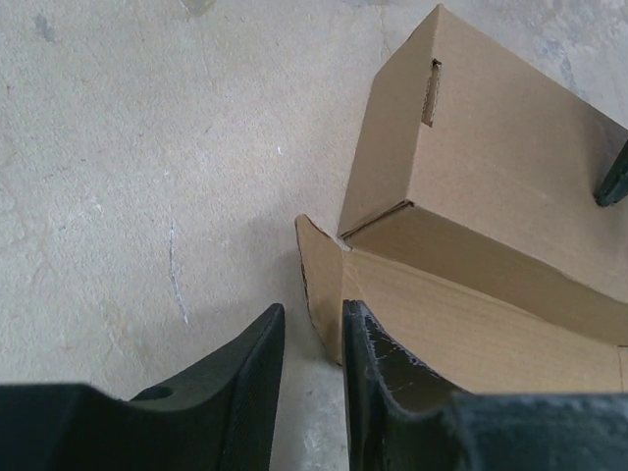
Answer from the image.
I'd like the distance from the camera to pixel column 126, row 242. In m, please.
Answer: 0.145 m
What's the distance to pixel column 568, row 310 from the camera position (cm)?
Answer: 18.8 cm
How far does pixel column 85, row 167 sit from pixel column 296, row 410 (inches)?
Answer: 4.4 in
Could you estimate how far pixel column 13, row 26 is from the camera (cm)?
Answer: 15.0 cm
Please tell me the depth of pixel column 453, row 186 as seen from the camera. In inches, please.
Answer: 5.5 in
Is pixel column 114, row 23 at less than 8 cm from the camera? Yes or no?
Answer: no
